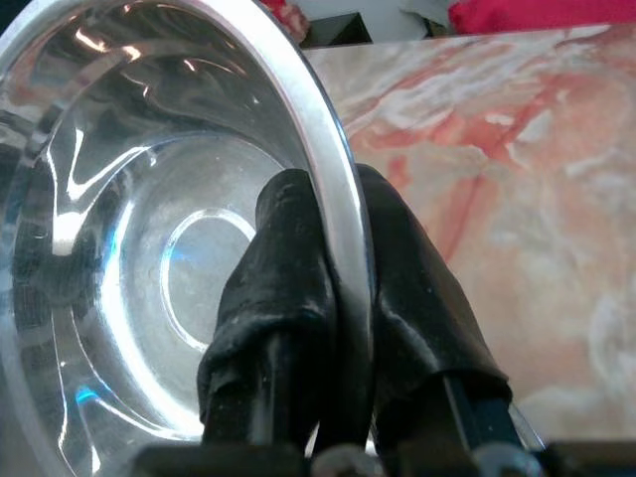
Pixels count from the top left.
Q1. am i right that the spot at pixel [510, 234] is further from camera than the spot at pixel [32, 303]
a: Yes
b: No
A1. a

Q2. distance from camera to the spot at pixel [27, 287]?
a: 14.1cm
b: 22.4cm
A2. a

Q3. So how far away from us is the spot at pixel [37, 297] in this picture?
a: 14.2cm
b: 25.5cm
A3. a

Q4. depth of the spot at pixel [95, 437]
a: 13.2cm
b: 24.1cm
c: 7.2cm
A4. a

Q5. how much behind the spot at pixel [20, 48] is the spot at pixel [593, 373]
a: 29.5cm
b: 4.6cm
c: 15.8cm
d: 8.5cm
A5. d

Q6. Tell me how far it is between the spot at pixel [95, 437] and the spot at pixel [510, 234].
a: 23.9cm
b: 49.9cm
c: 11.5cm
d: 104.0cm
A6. a

